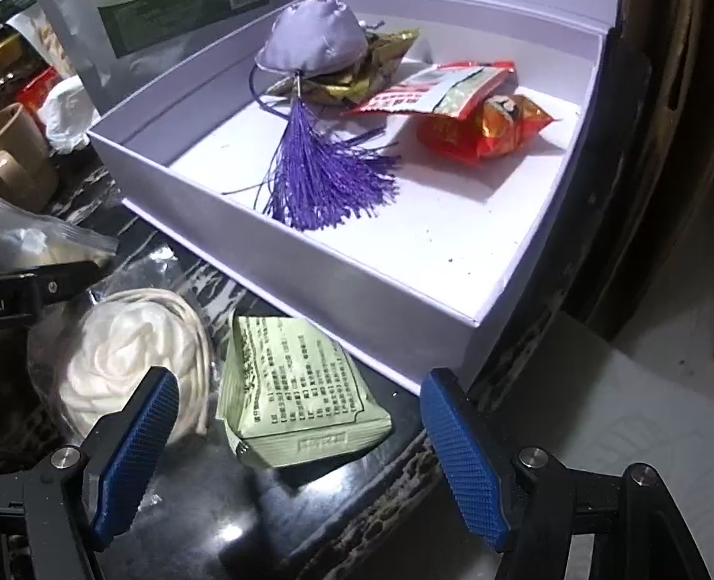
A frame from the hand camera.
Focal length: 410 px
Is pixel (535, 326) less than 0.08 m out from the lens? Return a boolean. False
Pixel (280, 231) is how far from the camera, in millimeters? 118 mm
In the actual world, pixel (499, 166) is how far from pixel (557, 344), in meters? 0.303 m
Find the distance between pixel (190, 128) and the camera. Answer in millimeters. 236 mm
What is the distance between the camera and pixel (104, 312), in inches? 6.1 in
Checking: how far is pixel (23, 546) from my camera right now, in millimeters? 111 mm
